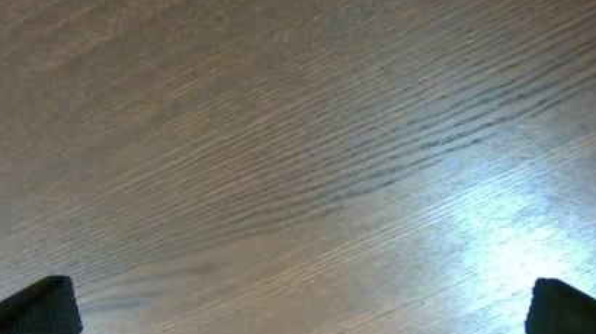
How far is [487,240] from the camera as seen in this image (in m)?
0.270

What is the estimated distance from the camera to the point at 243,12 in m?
0.217

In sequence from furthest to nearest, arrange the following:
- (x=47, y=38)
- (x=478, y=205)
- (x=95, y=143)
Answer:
(x=478, y=205), (x=95, y=143), (x=47, y=38)

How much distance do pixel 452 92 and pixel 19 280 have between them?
0.258m

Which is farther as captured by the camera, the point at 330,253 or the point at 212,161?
the point at 330,253

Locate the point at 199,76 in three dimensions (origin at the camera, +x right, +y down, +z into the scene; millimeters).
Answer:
(-48, -45, 228)

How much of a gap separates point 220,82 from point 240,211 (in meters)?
0.071

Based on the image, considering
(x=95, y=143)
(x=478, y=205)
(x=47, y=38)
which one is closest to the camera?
(x=47, y=38)

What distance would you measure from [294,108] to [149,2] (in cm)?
8.5

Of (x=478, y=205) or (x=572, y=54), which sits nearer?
(x=572, y=54)

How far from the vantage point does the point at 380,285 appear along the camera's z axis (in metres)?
0.279

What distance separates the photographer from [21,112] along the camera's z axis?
23.2 cm

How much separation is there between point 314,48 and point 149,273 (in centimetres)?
15.6

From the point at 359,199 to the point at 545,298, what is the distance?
167 mm

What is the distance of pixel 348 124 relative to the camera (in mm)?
240

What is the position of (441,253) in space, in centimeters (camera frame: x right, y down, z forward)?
(8.1, 4.8, 27.2)

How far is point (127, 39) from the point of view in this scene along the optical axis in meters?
0.220

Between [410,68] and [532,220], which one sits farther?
[532,220]

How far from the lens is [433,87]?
234 mm

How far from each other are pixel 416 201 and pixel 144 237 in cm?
14.9

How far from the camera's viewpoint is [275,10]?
21.7 cm

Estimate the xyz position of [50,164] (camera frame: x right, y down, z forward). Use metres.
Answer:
(-0.128, -0.001, 0.243)

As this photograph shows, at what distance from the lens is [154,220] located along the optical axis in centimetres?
25.8
